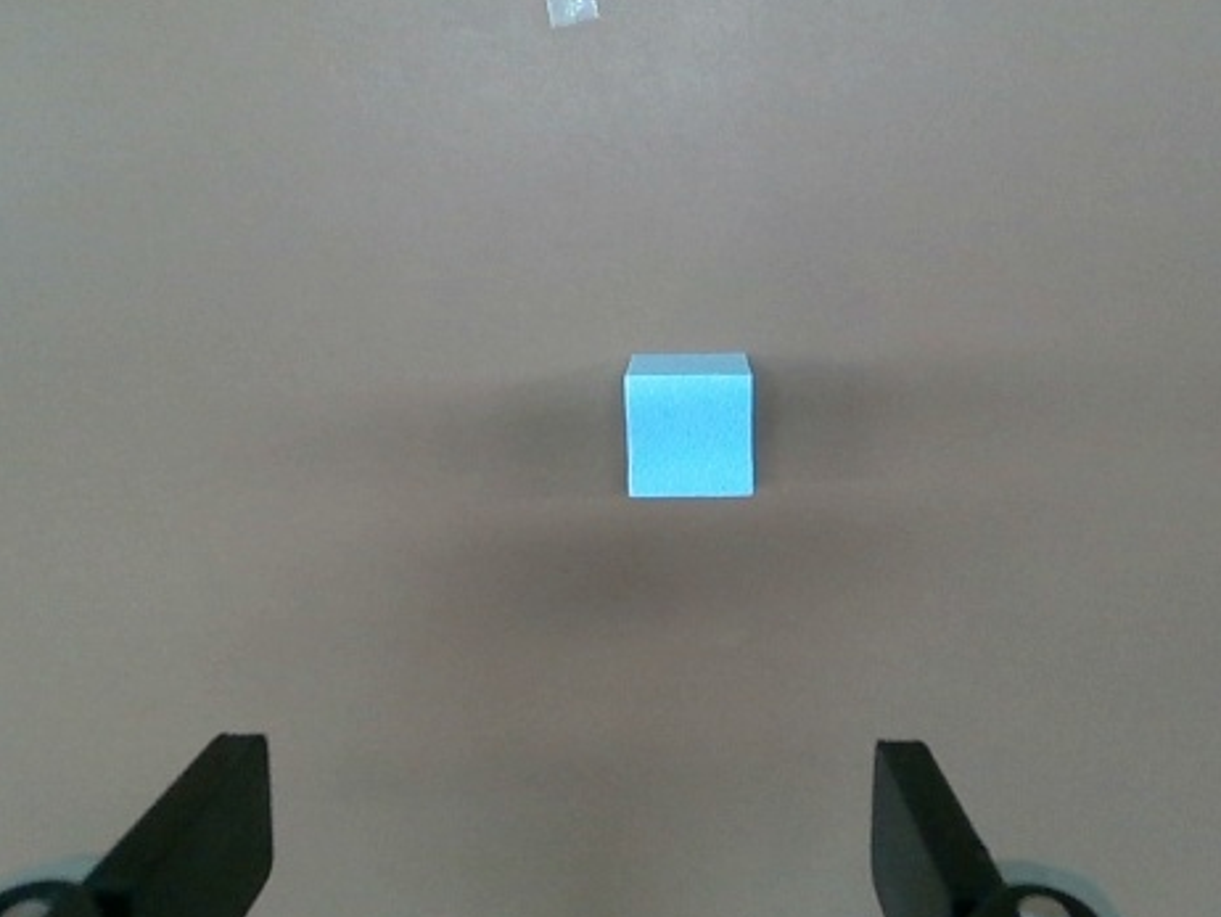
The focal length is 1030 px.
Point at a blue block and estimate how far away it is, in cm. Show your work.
Pixel: (688, 400)
Opposite edges: (627, 424), (751, 424)
Size in the image = 751 - 627 = 124 px
Actual size ≈ 5.9 cm
Distance from the camera = focal length × actual size / size in the image = 1030 × 5.9 / 124 = 49.0 cm
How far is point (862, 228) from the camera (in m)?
0.525
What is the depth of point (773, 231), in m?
0.527
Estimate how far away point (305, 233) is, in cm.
53.3
